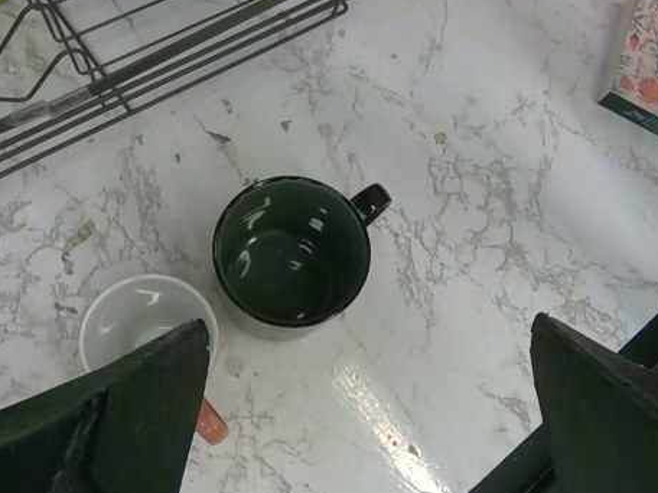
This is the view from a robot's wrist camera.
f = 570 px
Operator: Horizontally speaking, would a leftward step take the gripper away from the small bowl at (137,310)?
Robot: No.
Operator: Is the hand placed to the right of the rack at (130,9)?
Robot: Yes.
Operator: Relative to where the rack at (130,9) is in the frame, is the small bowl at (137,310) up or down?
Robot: down
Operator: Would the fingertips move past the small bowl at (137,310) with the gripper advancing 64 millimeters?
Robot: No.
